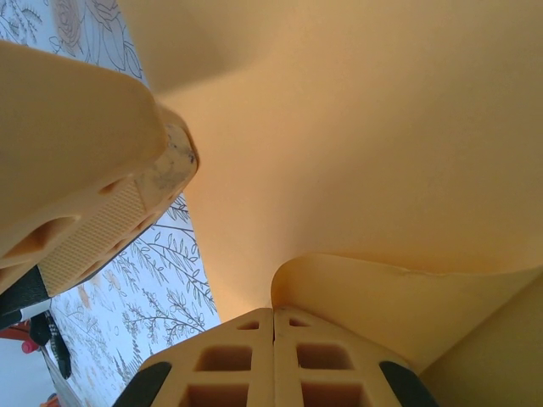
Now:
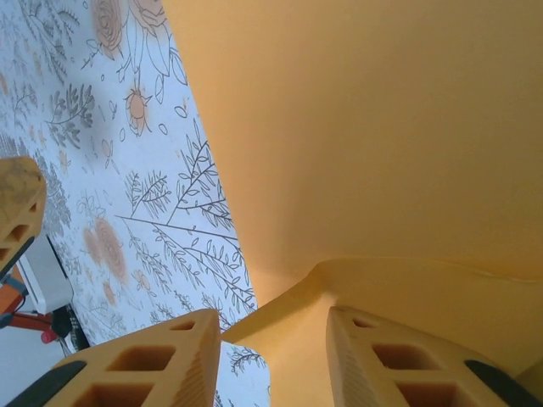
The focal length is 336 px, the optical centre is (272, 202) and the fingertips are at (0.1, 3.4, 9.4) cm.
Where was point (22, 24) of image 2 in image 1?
out of view
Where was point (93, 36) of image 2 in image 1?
[55, 34]
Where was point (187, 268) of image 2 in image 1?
[152, 264]
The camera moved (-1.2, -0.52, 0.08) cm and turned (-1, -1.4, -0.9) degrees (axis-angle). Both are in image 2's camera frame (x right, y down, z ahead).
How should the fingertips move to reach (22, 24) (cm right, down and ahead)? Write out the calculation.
In image 1: out of view, so can't triangulate
Depth ≈ 21.5 cm
Right of the camera ≈ -16.2 cm
Down from the camera ≈ -11.6 cm
Offset = (right, down, depth) - fingertips = (-16.2, -11.6, 21.5) - (0.1, 3.4, 9.4) = (-16.3, -15.0, 12.1) cm
Is that point where the fingertips would close? no
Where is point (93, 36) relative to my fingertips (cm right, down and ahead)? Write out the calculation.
In image 1: (55, 34)
Lens distortion: small
Corrected for the turn = (55, 34) rotated by (1, 1.4, 0.9) degrees = (67, 26)
Parallax in x = 67 - 93 = -26 px
Pixels from centre = 67 - 272 = -205 px
Depth = (focal length · move right - pixels from centre · move ahead) / parallax = (336 · (-1.2) - (-205) · 0.08) / (-26) = (-403.2 - (-16.4)) / (-26) = -386.8 / (-26) = 14.9 cm
Right of the camera ≈ -8.0 cm
Down from the camera ≈ -7.5 cm
Offset = (right, down, depth) - fingertips = (-8.0, -7.5, 14.9) - (0.1, 3.4, 9.4) = (-8.1, -10.9, 5.5) cm
Is that point where the fingertips would close? no
